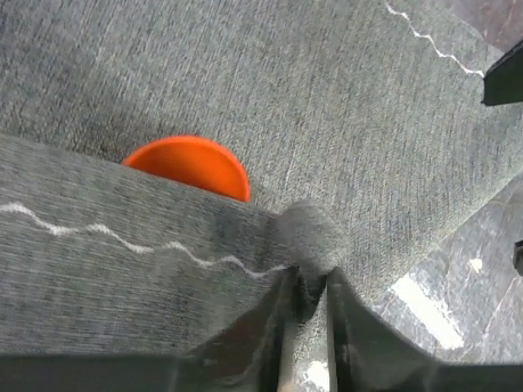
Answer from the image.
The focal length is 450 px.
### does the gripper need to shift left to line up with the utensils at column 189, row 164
yes

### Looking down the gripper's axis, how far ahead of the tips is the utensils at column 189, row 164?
roughly 0.9 in

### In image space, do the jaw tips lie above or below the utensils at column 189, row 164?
below

